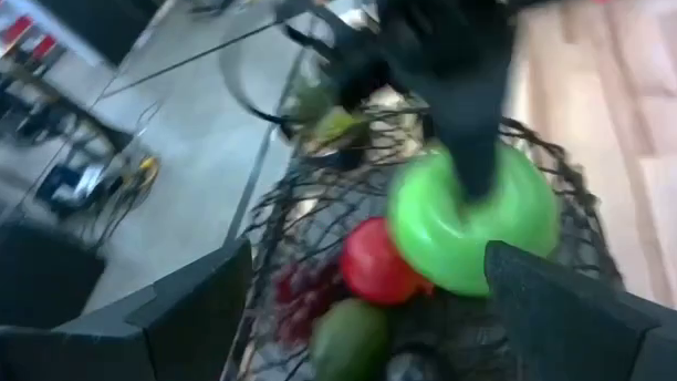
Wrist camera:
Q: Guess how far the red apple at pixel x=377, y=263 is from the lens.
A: 31.0 cm
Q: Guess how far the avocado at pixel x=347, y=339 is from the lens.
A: 30.1 cm
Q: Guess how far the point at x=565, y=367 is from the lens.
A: 7.4 cm
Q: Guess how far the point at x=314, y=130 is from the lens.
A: 48.3 cm
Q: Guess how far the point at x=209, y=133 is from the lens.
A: 262.4 cm
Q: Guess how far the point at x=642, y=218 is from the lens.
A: 30.9 cm
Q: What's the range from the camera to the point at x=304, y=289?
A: 34.6 cm
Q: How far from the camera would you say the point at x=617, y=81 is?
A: 39.4 cm
